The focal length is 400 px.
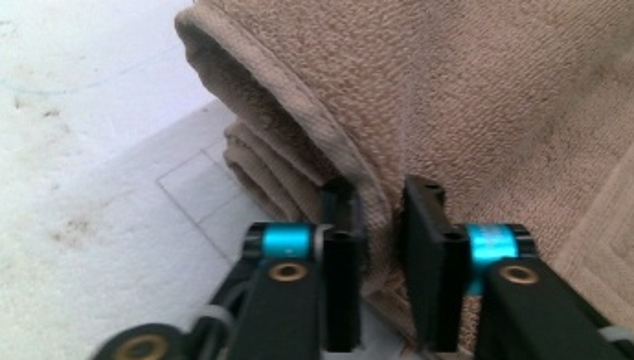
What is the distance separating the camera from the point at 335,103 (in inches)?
3.53

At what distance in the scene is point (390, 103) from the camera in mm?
95

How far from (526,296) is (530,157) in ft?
0.316

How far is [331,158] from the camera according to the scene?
3.53 inches

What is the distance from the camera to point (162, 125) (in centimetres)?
15.7

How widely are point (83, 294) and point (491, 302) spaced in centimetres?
11.2

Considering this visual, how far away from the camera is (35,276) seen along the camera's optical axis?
0.397ft

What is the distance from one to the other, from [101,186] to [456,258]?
12.1 cm

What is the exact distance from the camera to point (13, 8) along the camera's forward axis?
0.638 ft

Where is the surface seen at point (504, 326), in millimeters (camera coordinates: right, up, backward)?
(29, -23, -60)

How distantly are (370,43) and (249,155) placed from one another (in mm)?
48

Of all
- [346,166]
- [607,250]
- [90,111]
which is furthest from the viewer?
[90,111]

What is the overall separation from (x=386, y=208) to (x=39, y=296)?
10.3 centimetres

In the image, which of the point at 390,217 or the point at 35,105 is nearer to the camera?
the point at 390,217

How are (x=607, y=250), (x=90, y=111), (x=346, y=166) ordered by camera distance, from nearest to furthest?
(x=346, y=166) → (x=607, y=250) → (x=90, y=111)

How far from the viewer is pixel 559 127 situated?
0.510 feet

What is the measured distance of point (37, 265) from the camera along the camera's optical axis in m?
0.123

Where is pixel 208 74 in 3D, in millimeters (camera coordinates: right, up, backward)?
(-27, 26, -102)

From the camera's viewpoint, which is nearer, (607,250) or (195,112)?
(607,250)

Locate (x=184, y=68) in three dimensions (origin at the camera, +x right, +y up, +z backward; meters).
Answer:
(-0.056, 0.048, -0.176)

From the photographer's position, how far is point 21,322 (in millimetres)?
113

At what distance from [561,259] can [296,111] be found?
3.38 inches
